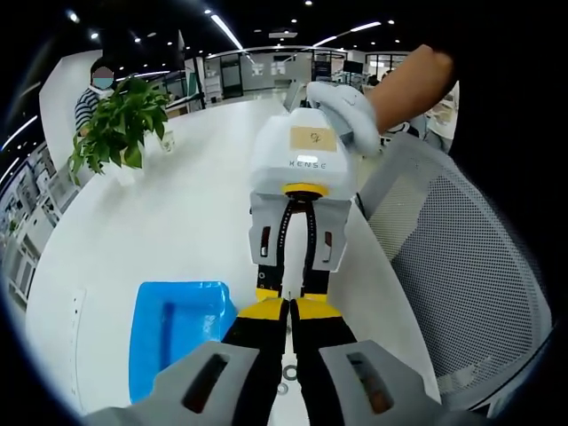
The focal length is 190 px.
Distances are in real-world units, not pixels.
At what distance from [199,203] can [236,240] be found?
0.468ft

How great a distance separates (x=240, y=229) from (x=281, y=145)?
23.3cm

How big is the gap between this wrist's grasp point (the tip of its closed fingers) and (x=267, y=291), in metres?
0.047

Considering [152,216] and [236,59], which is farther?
[236,59]

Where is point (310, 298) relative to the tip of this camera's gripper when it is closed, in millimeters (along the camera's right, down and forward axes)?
(16, 16, 37)

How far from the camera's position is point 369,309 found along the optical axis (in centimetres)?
19.6

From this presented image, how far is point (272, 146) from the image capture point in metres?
0.096

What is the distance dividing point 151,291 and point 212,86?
640.0cm

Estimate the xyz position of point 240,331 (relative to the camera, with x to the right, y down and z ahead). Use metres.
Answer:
(-0.022, 0.054, 0.072)

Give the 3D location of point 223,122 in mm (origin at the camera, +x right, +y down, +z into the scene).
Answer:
(-344, -489, 876)

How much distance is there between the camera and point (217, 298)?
189 millimetres

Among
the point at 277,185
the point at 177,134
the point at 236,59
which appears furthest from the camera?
the point at 236,59

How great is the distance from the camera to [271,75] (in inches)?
184.86

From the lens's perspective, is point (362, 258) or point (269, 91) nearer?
point (362, 258)

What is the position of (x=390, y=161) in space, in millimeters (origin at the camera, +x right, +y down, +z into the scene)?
(180, -92, 283)

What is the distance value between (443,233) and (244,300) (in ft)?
0.957

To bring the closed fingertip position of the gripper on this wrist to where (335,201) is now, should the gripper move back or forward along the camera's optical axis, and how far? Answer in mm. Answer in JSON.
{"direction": "forward", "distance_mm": 39}

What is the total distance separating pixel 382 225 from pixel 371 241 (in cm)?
7.0

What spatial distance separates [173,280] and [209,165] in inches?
13.83

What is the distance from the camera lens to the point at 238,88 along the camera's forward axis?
4819 mm

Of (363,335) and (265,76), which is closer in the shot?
(363,335)

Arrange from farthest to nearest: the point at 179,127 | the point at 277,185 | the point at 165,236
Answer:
the point at 179,127
the point at 165,236
the point at 277,185

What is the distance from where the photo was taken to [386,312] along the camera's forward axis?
19.0 centimetres

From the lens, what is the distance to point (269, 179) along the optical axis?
100 mm

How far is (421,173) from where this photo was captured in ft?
0.805

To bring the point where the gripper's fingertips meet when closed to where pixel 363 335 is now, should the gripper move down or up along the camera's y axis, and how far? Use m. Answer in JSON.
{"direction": "down", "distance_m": 0.083}

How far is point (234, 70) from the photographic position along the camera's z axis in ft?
14.415
